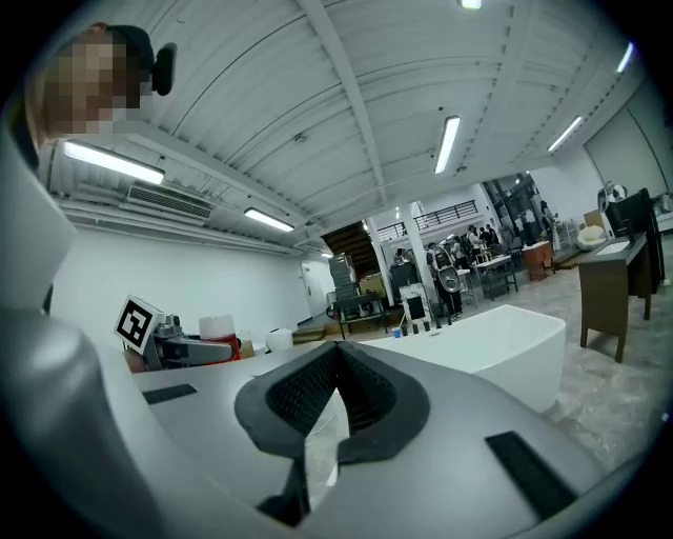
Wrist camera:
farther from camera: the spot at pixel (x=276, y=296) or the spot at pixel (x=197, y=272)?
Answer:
The spot at pixel (x=276, y=296).
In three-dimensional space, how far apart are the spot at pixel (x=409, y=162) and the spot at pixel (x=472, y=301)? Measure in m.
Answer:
Roughly 3.25 meters.
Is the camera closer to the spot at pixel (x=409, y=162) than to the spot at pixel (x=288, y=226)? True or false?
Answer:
True.
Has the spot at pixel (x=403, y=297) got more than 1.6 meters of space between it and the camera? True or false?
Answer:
True.
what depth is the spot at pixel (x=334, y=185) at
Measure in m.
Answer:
Roughly 2.78 meters.
